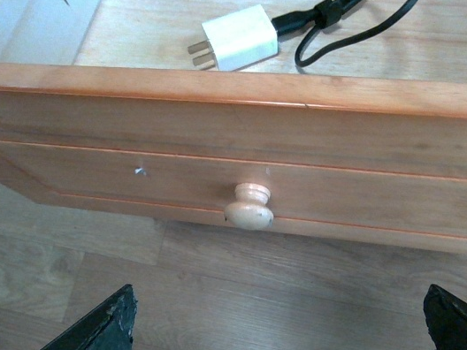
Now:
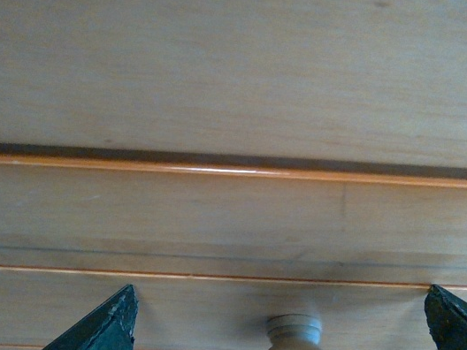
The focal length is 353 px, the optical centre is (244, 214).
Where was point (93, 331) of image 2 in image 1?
on the gripper
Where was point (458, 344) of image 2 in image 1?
on the gripper
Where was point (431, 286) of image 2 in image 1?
on the gripper
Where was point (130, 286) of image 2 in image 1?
on the gripper
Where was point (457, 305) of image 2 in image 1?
on the gripper
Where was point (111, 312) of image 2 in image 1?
on the gripper
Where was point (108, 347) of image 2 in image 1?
on the gripper
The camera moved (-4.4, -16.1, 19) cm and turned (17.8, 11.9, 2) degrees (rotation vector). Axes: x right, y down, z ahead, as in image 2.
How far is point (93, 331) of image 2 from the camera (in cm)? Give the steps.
Match in image 1: it moves with the camera, so can't triangulate
Estimated depth ~ 7.7 cm
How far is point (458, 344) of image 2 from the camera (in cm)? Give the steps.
Match in image 1: it moves with the camera, so can't triangulate
Estimated depth ~ 8.6 cm
